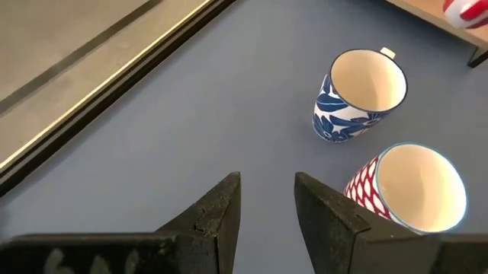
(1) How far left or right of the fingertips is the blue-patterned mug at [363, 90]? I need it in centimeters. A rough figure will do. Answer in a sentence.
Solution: In the left-right direction, the blue-patterned mug at [363, 90] is displaced from the claw by 13 centimeters to the right.
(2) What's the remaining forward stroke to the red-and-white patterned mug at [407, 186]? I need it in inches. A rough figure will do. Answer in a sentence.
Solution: Looking down the gripper's axis, the fingertips are behind the red-and-white patterned mug at [407, 186] by 6 inches.
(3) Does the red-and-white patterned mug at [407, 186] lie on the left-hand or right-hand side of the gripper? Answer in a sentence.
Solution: In the photo, the red-and-white patterned mug at [407, 186] is found to the right of the gripper.
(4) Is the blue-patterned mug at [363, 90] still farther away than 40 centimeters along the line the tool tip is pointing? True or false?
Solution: false
